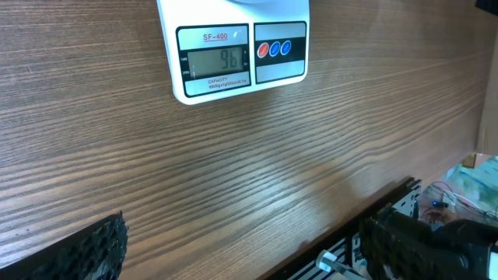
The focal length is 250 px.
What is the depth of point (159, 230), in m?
0.234
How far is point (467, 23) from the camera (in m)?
0.530
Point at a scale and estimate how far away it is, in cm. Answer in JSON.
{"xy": [237, 41], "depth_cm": 22.0}
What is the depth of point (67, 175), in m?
0.186
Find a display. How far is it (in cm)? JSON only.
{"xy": [212, 62], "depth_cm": 21.2}
